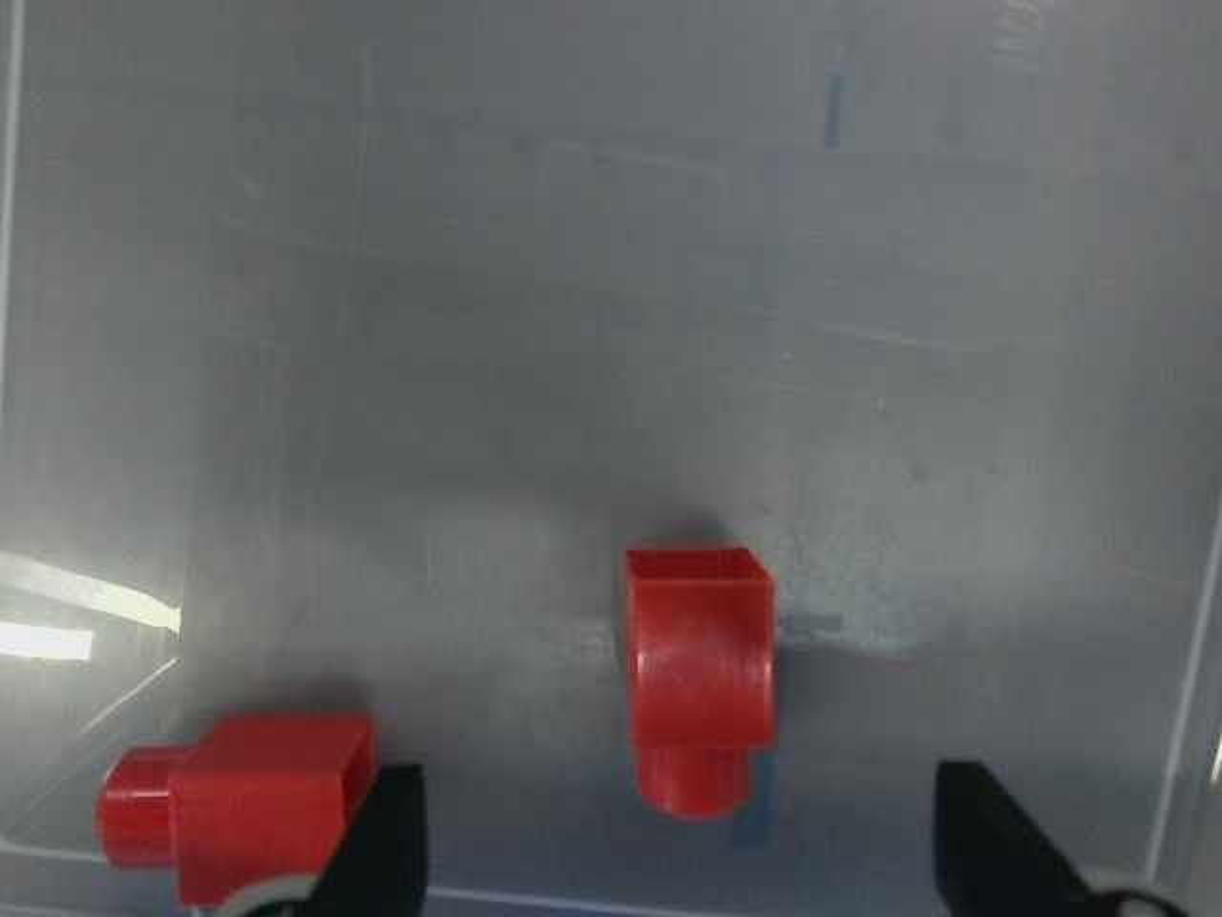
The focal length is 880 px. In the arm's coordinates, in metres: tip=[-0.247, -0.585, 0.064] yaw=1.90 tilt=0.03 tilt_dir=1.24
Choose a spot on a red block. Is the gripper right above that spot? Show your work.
Red block: pixel (699, 696)
Spot straight below the gripper: (671, 716)
Error right in the picture ≈ 0.006 m
Error up in the picture ≈ 0.004 m
Picture right, in the arm's axes = (cos(yaw), sin(yaw)) = (cos(1.90), sin(1.90)) = (-0.323, 0.946)
Picture up, in the arm's axes = (-sin(yaw), cos(yaw)) = (-0.946, -0.323)
Move = error right · picture right + error up · picture up = 0.006 · (-0.323, 0.946) + 0.004 · (-0.946, -0.323) = (-0.006, 0.004) m
Target = tip + move = (-0.247, -0.585) + (-0.006, 0.004) = (-0.253, -0.581) m
Length of the move = √((-0.006)² + 0.004²) = 0.007 m
Lined up (within 0.02 m)? 0.007 < 0.02, so yes
